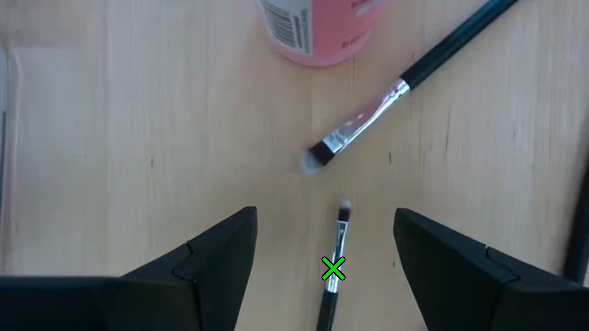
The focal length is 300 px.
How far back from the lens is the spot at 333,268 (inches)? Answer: 4.9
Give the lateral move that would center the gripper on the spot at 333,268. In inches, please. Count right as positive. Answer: 0.2
